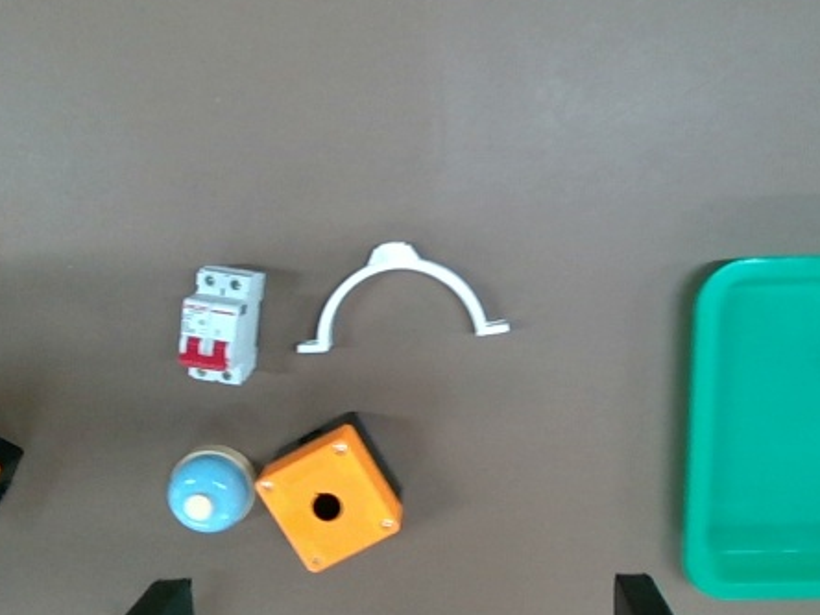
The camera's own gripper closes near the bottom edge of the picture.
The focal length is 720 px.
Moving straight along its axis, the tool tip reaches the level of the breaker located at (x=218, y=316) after 31.2 cm.
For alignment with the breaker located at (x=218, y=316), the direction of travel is left.
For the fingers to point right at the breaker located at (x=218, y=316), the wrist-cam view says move up.
